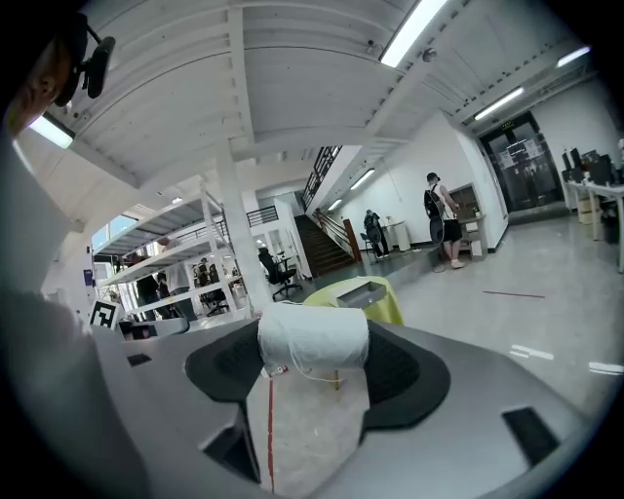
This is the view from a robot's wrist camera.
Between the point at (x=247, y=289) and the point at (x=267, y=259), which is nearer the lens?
the point at (x=247, y=289)
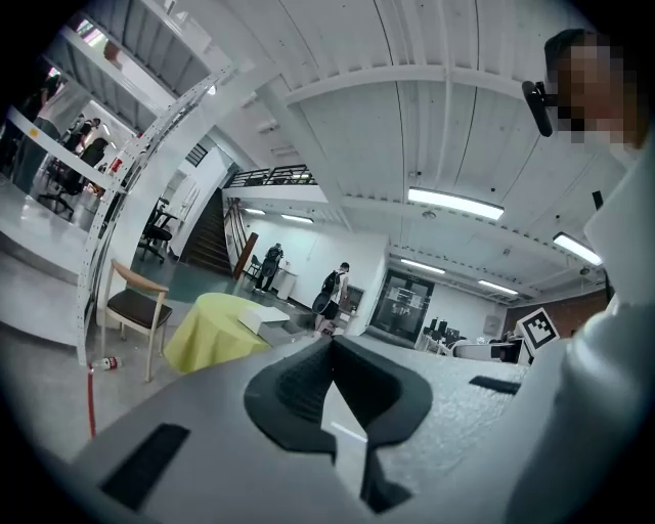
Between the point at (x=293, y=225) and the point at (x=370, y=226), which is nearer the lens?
the point at (x=370, y=226)
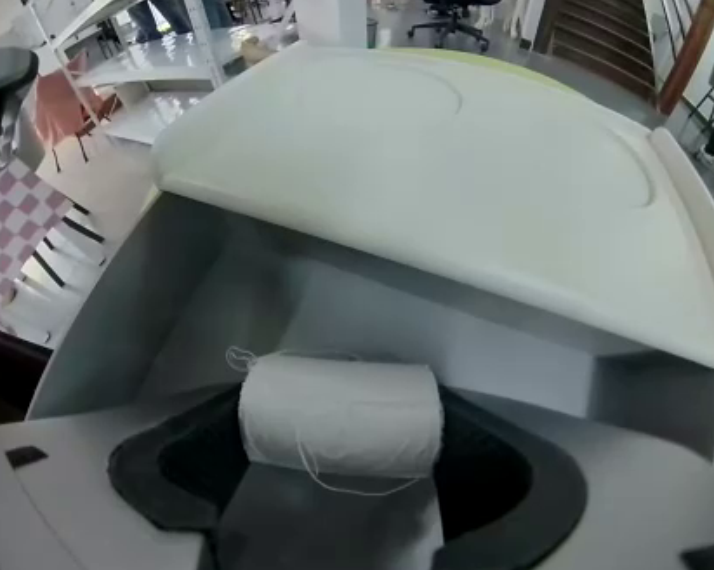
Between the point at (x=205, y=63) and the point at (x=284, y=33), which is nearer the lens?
the point at (x=205, y=63)
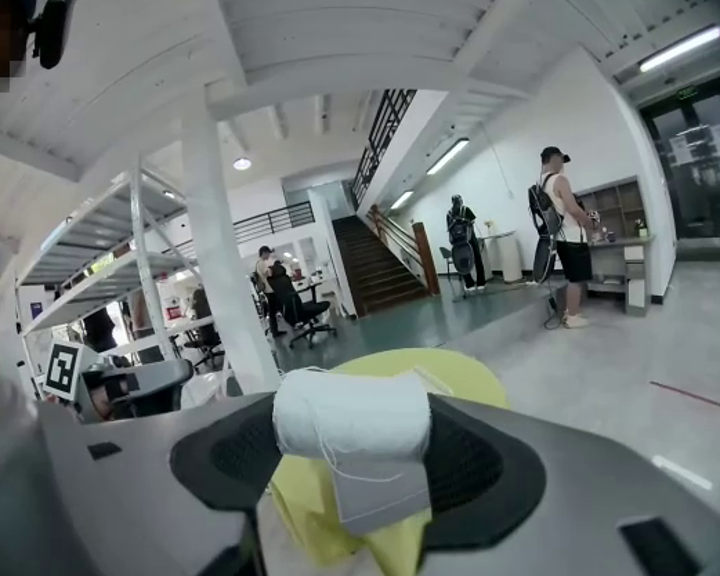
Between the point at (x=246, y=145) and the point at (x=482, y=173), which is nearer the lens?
the point at (x=482, y=173)
